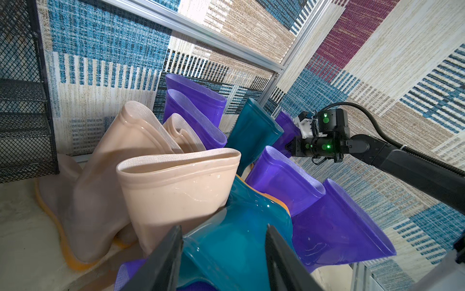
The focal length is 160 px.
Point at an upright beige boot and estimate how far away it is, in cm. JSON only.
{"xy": [176, 186], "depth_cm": 20.2}
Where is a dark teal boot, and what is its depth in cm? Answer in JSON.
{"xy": [226, 252], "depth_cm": 17.7}
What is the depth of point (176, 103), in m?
0.327
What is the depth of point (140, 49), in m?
0.383
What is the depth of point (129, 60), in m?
0.386
